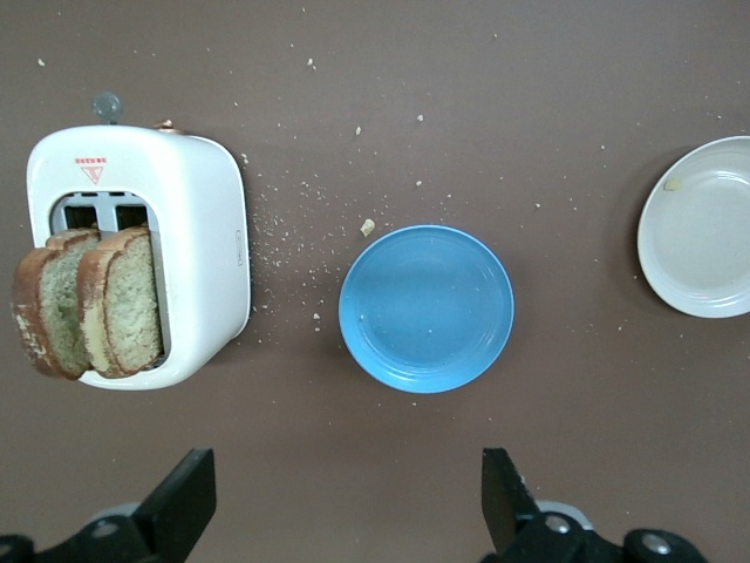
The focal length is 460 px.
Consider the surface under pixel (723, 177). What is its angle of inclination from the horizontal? 1 deg.
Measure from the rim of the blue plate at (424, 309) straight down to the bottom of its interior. 1.9 centimeters.
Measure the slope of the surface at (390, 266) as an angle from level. 9 deg.
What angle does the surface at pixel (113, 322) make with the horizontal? 88 deg.
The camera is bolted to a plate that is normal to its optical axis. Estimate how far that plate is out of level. 13 deg.
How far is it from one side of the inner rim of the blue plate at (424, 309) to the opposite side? 18.6 centimeters.
